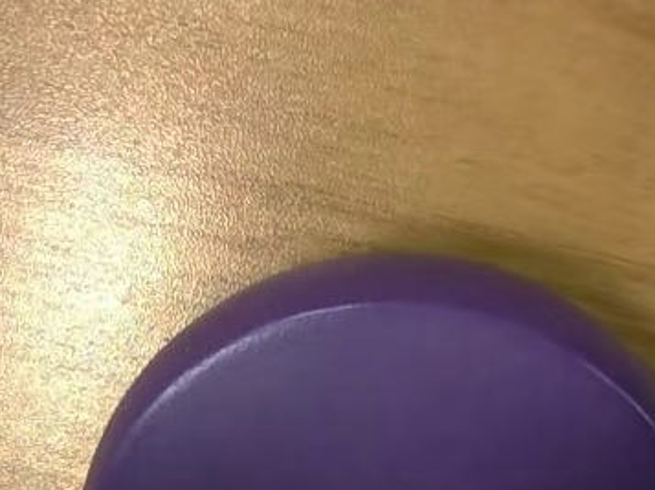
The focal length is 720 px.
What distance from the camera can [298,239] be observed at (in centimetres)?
9.4

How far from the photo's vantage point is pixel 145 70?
3.72 inches

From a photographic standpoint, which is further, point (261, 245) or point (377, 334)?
point (261, 245)

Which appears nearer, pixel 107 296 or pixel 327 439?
pixel 327 439

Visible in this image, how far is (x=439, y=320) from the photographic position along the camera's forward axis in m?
0.07

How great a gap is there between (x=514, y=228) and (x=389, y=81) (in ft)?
0.08

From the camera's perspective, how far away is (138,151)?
0.315 feet

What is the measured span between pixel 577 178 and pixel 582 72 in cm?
1.3

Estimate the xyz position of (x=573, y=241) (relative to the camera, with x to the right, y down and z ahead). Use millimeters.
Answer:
(32, -1, 89)

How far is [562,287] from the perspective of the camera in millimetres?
90

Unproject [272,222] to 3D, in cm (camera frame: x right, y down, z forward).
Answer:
(-0.7, -0.3, 9.4)

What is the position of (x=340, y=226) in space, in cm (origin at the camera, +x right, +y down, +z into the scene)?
(0.2, -0.2, 9.3)

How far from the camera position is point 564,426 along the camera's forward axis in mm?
71

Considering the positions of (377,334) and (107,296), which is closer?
(377,334)

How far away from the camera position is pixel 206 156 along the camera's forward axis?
0.10m

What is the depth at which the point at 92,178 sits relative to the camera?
97 mm

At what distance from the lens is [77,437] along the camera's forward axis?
0.335 feet

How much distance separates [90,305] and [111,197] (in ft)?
0.05

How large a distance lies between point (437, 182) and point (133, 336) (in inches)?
1.80

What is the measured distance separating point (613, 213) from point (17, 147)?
0.08 m
